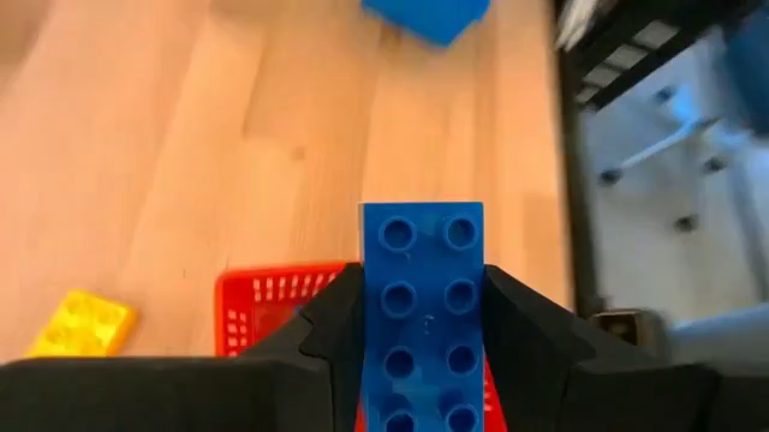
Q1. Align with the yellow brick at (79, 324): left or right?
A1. Left

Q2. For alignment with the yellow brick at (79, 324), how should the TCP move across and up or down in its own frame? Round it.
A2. 18 cm to the left and 7 cm down

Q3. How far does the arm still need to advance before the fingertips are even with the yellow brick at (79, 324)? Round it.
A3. 8 cm

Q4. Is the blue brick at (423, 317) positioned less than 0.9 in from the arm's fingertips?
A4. Yes

